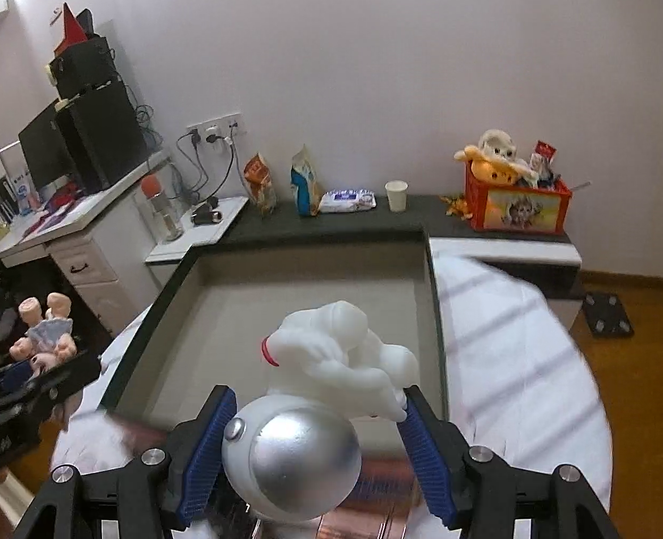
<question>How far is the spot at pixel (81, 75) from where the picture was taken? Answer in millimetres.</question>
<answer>About 730 mm from the camera.</answer>
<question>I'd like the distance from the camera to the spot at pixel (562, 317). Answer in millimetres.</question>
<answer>It's about 895 mm away.</answer>
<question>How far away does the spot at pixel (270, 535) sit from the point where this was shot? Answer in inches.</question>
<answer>The camera is 6.8 in from the spot at pixel (270, 535).</answer>
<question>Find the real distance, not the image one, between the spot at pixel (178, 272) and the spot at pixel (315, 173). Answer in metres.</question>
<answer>It's about 0.910 m.</answer>
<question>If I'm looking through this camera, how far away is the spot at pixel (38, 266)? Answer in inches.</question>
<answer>Looks like 51.5 in.</answer>
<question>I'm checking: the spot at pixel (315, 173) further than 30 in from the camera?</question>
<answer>Yes.</answer>
